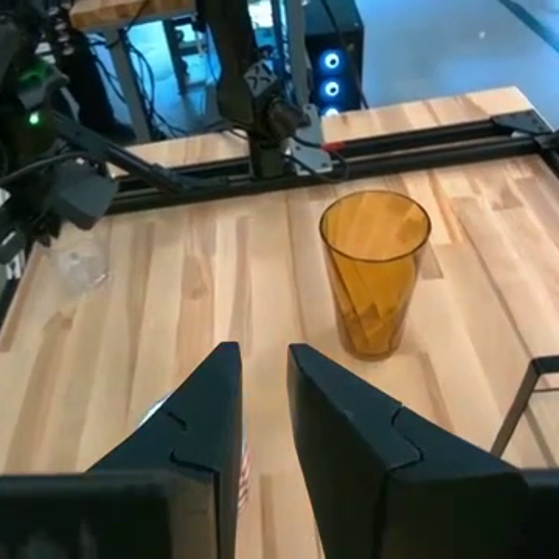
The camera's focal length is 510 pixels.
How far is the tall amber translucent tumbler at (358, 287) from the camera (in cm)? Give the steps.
Real size ~ 15.4 cm
Opposite edges: (343, 343), (384, 192)
Size in the image = sqrt((384 - 343)**2 + (343 - 192)**2) = 156 px
Distance = focal length * real size / size in the image = 510 * 15.4 / 156 = 50.3 cm
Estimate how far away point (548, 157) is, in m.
0.674
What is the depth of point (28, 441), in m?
0.517
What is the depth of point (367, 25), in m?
3.180
